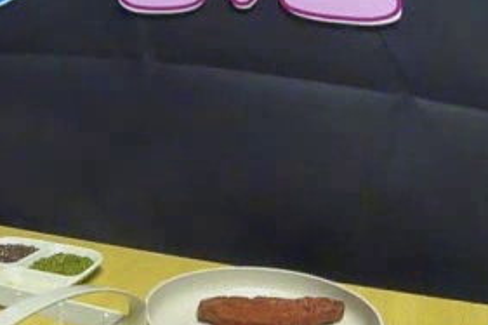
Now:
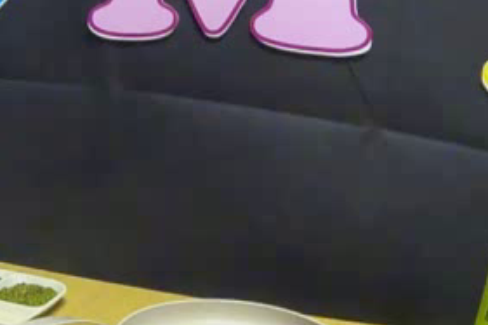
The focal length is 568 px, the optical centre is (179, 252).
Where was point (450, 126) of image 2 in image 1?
[484, 94]
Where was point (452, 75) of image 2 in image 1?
[485, 43]
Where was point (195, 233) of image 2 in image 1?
[231, 203]
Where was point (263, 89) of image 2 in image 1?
[295, 59]
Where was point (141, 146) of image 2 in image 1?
[176, 118]
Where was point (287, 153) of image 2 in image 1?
[320, 123]
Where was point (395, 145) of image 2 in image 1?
[428, 114]
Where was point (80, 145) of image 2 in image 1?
[116, 118]
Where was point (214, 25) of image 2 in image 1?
out of view
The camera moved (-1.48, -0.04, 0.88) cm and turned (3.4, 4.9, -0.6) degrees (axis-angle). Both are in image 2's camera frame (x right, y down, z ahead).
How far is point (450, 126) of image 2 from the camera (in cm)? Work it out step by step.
Match in image 1: (484, 94)
Lens distortion: too large to triangulate
Depth by eye ≈ 60.9 cm
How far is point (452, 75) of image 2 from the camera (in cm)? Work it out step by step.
Match in image 1: (485, 43)
Lens distortion: too large to triangulate
Depth by eye ≈ 59.5 cm
